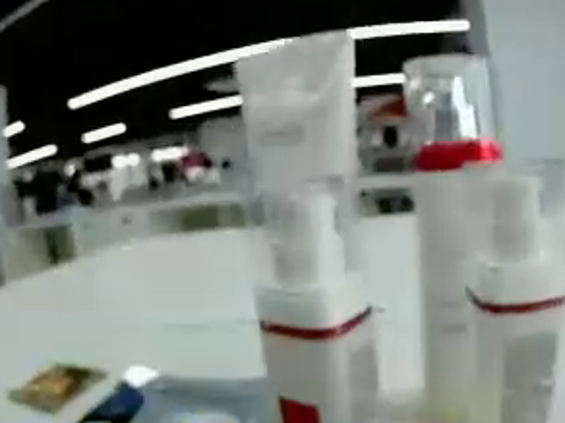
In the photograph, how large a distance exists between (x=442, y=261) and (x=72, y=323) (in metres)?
0.434

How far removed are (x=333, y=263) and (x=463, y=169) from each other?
79 mm

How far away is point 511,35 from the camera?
2.131 m

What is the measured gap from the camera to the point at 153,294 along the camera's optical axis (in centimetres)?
53.0

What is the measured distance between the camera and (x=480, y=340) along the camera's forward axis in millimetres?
106

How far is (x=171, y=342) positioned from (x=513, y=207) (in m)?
0.321

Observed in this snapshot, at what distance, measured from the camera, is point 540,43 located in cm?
208.5

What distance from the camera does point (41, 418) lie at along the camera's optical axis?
220 millimetres

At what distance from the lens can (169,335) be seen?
0.369 m

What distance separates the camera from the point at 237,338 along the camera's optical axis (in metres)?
0.343

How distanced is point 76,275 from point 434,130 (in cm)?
77.0

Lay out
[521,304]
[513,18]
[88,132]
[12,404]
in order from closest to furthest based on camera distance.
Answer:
1. [521,304]
2. [12,404]
3. [513,18]
4. [88,132]

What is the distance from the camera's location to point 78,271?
30.40 inches

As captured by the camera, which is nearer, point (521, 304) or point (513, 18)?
point (521, 304)

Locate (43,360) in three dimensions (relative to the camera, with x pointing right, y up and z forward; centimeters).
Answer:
(-23.0, -13.2, 32.1)

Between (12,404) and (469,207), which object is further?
(12,404)

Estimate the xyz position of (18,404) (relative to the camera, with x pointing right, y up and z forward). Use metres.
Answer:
(-0.204, -0.136, 0.236)

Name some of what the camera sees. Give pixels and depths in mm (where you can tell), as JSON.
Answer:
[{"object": "tall tube", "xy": [293, 118], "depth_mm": 186}, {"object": "red band", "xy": [318, 333]}, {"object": "clear-capped bottle", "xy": [451, 234]}]
